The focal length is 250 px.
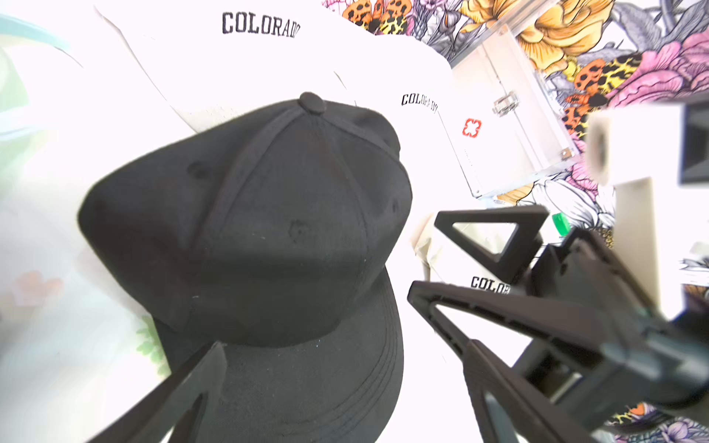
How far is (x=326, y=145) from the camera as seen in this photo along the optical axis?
0.14 metres

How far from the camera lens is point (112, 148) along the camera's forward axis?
0.17 meters

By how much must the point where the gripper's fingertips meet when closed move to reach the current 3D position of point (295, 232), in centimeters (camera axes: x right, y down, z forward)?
(-2.4, -4.2, 2.2)

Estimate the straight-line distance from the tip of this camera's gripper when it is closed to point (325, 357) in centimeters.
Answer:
9.8

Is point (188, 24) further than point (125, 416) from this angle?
Yes

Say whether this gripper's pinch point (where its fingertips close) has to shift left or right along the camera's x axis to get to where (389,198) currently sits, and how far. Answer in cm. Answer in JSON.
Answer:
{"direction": "right", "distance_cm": 2.6}

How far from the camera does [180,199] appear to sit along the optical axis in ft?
0.34

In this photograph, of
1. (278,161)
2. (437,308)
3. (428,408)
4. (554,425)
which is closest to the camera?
(554,425)

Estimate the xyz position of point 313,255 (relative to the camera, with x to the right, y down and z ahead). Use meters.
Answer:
(-0.016, 0.019, 0.120)

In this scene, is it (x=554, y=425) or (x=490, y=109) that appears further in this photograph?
(x=490, y=109)

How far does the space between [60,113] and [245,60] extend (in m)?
0.13

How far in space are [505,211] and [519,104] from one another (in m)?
0.34

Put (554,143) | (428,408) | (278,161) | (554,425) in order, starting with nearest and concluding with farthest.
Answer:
(554,425), (278,161), (428,408), (554,143)

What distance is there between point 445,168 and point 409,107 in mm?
148

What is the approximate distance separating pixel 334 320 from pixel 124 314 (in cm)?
12.3

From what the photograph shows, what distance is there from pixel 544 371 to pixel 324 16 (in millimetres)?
469

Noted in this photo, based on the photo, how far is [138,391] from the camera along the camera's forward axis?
0.14m

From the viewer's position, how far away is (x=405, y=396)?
24.0 cm

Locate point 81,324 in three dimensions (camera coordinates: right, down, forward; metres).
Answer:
(-0.142, 0.056, 0.133)

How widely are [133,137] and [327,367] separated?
0.21 metres

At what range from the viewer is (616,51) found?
1.576 ft

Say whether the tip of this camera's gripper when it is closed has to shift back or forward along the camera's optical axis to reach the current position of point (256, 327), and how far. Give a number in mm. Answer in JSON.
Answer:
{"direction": "forward", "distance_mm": 45}

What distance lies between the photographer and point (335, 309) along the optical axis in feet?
0.51

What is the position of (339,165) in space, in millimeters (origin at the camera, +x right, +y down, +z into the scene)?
(-4, -25, 139)

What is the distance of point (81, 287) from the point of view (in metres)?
0.14

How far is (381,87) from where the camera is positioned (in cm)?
36.8
